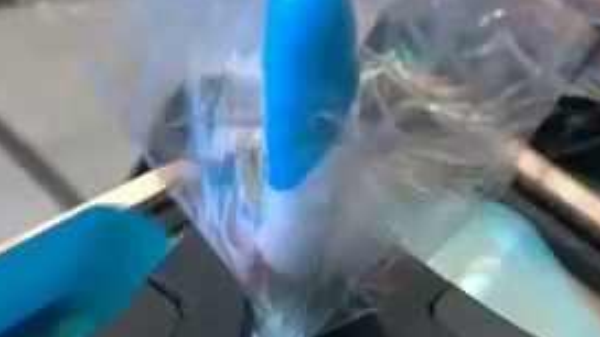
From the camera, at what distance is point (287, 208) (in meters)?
0.072

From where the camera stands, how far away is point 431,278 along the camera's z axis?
7.9cm

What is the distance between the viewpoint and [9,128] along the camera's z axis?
5.649 feet

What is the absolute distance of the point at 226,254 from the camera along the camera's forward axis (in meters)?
0.081

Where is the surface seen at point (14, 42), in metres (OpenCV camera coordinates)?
(-0.845, -0.371, 2.009)

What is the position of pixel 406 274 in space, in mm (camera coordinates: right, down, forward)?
(11, 11, 80)

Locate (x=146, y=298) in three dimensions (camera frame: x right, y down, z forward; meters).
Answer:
(-0.015, 0.013, 0.071)

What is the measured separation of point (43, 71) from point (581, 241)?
170.0 cm

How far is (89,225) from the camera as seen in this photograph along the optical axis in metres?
0.280

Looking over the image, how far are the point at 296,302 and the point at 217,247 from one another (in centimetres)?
1.1

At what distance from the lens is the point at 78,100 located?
76.77 inches

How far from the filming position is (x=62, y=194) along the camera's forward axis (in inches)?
64.38

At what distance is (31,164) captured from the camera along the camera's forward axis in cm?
166.1

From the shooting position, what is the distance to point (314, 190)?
72mm
